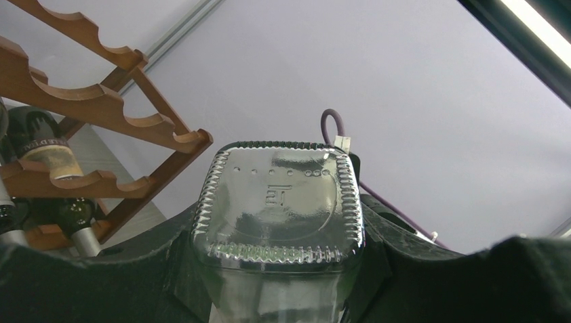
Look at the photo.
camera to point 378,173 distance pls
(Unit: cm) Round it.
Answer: 74
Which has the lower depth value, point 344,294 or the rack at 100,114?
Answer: point 344,294
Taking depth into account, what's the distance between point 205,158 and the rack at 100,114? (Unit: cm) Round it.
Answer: 49
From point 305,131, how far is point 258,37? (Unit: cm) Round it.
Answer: 28
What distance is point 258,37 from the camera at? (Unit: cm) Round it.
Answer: 78
